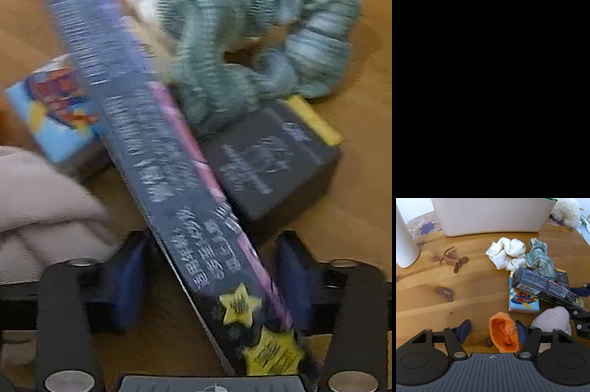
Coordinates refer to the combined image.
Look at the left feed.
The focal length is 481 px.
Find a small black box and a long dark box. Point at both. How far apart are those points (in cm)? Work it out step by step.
Small black box: at (270, 163), depth ≈ 15.3 cm
Long dark box: at (153, 157), depth ≈ 14.0 cm
Difference across the image ≈ 3.6 cm
Depth difference = 15.3 - 14.0 = 1.3 cm
Total distance = sqrt(difference across the image^2 + depth difference^2) = sqrt(3.6^2 + 1.3^2) = 3.8 cm
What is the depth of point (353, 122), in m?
0.197
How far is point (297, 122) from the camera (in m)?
0.161
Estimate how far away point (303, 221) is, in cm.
17.4
